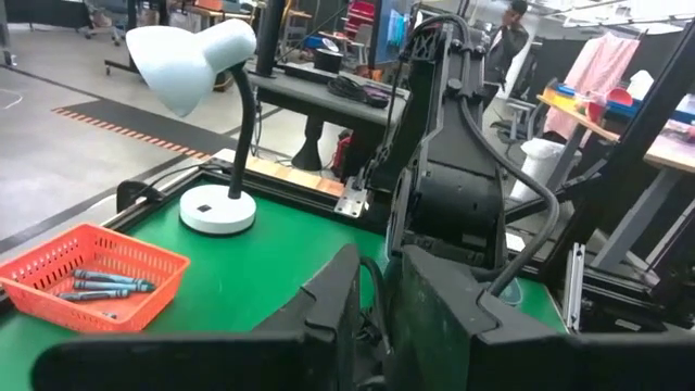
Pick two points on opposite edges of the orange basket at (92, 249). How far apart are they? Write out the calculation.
Real size ~ 12.2 cm
Opposite edges: (72, 328), (107, 230)
Size in pixels = sqrt((107 - 72)**2 + (328 - 230)**2) = 104 px
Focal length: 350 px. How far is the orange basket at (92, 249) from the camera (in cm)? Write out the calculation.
Depth = focal length * real size / size in pixels = 350 * 12.2 / 104 = 41.1 cm
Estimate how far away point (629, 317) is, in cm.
66.8
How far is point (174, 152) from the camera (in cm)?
258.8
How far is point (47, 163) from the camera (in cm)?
208.6
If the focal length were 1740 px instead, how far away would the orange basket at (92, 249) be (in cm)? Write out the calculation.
Depth = focal length * real size / size in pixels = 1740 * 12.2 / 104 = 204.1 cm
